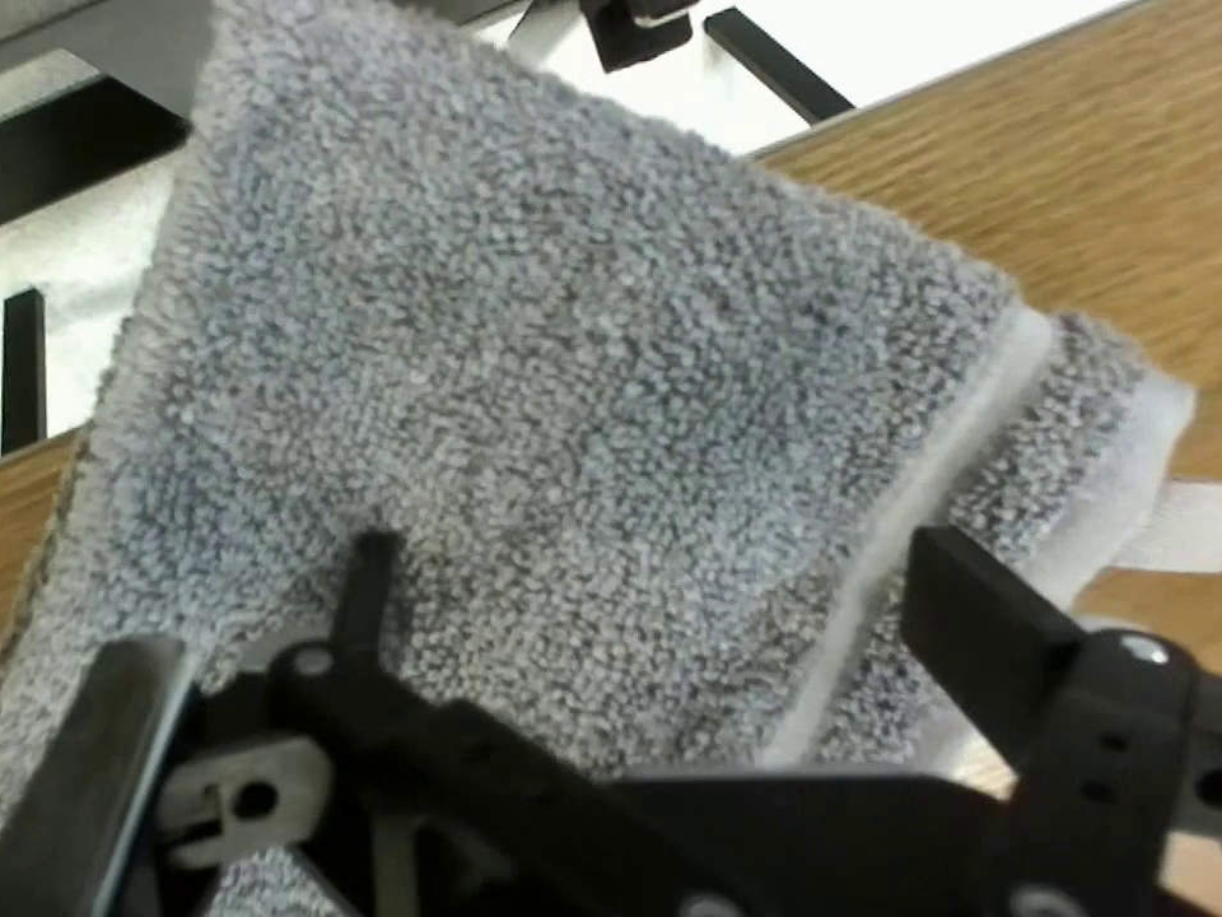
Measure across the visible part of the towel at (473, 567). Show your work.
Physical size: about 15.2 cm
Endpoints: (84, 432), (923, 725)
Apparent size = sqrt((923 - 84)^2 + (725 - 432)^2) = 889 px
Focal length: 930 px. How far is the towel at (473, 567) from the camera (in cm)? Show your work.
Depth = focal length * physical size / apparent size = 930 * 15.2 / 889 = 15.9 cm
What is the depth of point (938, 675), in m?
0.14
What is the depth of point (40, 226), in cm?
85.9
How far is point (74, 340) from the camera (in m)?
0.89
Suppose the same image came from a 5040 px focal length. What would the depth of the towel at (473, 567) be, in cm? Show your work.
Depth = focal length * physical size / apparent size = 5040 * 15.2 / 889 = 86.2 cm
